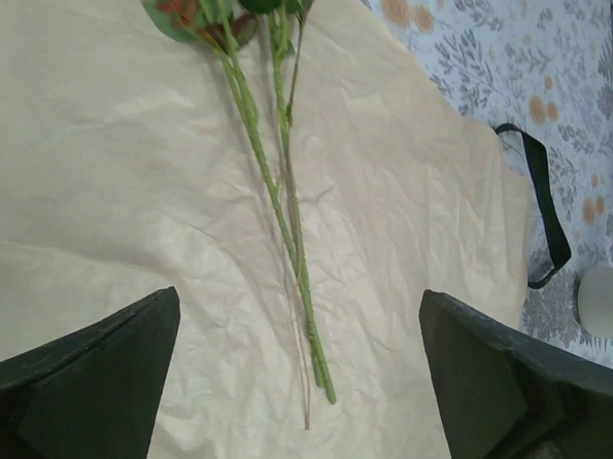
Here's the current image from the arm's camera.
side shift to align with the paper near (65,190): left: 5 inches
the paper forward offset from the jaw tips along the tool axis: 4 inches
